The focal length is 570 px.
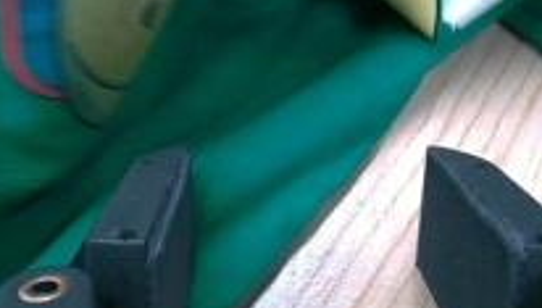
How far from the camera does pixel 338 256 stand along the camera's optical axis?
133 millimetres

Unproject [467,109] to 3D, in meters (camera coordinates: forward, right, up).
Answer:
(0.155, 0.053, 0.012)

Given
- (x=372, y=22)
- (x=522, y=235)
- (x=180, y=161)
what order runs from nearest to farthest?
(x=522, y=235) → (x=180, y=161) → (x=372, y=22)

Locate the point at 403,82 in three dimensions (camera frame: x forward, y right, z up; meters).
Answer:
(0.147, 0.034, 0.018)

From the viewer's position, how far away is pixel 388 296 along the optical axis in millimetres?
129

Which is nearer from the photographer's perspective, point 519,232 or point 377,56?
point 519,232

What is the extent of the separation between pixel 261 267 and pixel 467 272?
43mm

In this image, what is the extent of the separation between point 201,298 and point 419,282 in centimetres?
5.2

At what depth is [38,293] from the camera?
0.068 metres

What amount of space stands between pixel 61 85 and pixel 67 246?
1.36 inches

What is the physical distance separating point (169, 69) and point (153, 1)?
0.019 meters

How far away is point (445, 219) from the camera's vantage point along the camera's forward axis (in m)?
0.093

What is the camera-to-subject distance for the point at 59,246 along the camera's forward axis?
113 mm

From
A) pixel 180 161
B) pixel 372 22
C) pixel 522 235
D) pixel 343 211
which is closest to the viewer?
pixel 522 235

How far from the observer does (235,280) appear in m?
0.114

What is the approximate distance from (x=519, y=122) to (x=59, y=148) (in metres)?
0.117

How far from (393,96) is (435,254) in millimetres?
57

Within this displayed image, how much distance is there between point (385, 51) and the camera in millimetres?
153

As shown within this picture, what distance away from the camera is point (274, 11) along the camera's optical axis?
16.3 centimetres

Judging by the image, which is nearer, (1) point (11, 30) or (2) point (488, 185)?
(2) point (488, 185)

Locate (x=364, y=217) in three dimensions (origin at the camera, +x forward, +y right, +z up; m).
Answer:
(0.129, 0.021, -0.014)

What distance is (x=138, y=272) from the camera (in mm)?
72

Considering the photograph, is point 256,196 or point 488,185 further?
point 256,196
